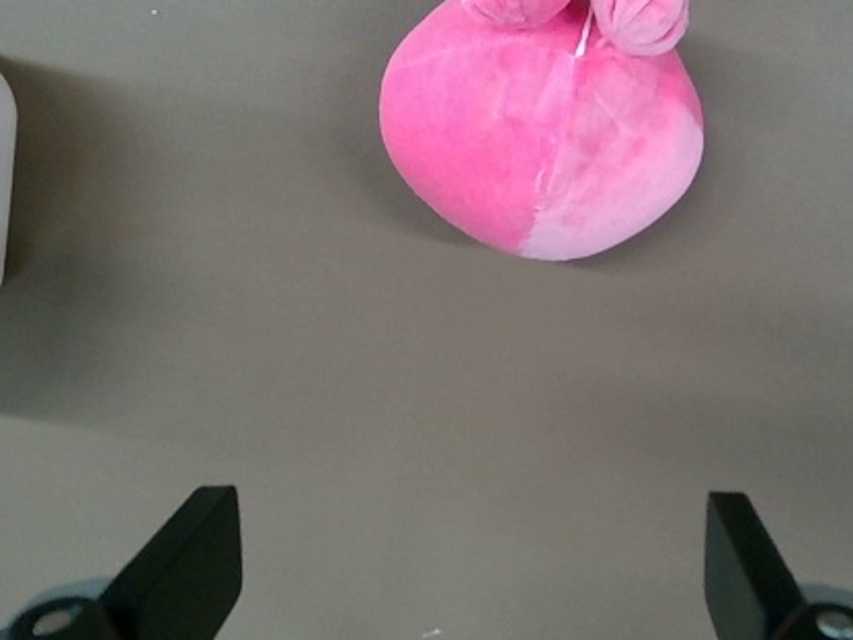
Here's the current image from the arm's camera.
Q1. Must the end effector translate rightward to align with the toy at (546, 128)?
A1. yes

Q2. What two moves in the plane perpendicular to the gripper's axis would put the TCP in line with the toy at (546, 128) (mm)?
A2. right by 19, then up by 79

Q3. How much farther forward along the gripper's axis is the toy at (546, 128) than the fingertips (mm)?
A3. 246

